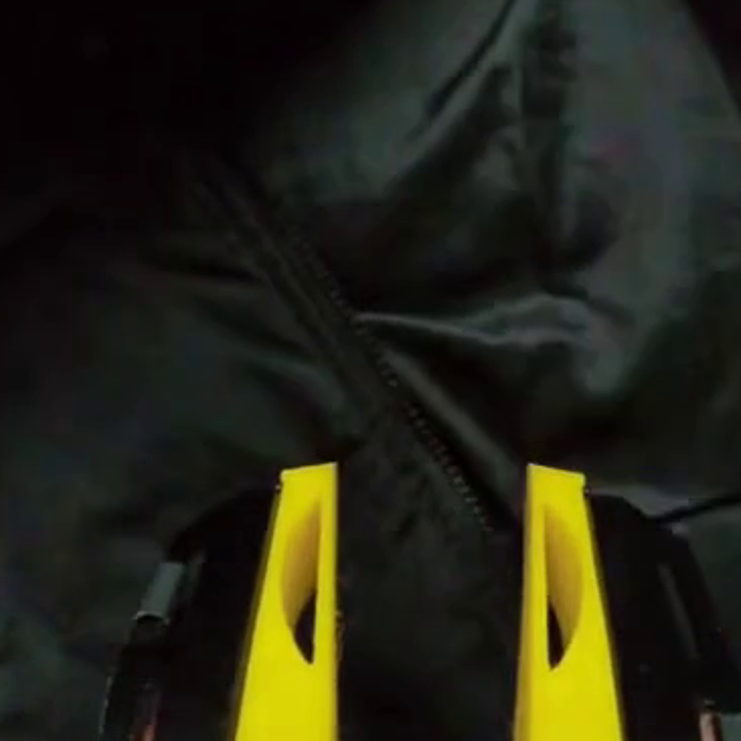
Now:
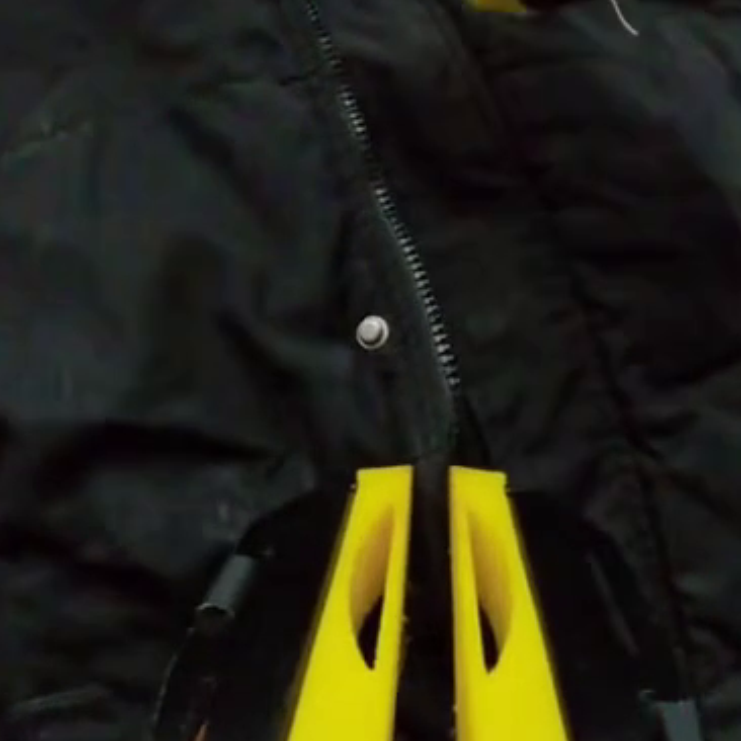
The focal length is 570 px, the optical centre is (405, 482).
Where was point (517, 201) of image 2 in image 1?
out of view
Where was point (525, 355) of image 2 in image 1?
out of view
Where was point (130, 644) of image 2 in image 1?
[361, 391]
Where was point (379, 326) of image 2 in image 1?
moved
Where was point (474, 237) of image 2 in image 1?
out of view
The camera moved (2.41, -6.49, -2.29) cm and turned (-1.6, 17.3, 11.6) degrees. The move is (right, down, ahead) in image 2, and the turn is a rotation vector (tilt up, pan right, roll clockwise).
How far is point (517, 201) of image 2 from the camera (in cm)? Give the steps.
Match in image 1: out of view, so can't triangulate
Depth ≈ 17.1 cm
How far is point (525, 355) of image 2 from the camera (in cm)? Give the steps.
Match in image 1: out of view, so can't triangulate
Depth ≈ 17.3 cm
